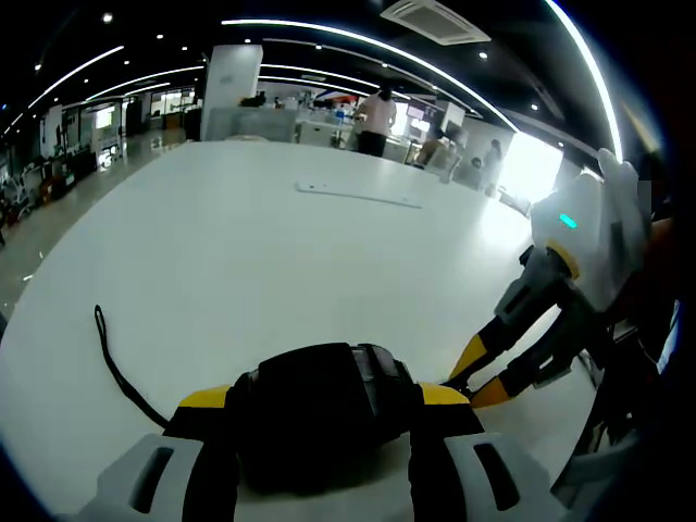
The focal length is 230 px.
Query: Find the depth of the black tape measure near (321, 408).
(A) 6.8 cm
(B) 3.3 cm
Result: (A) 6.8 cm
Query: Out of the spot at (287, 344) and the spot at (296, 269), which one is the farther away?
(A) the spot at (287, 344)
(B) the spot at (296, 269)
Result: (B) the spot at (296, 269)
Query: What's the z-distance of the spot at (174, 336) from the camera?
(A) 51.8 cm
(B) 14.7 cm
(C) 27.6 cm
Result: (B) 14.7 cm
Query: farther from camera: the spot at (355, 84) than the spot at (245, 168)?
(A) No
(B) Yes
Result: (B) Yes
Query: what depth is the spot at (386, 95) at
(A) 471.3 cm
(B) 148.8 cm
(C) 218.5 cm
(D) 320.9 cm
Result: (C) 218.5 cm
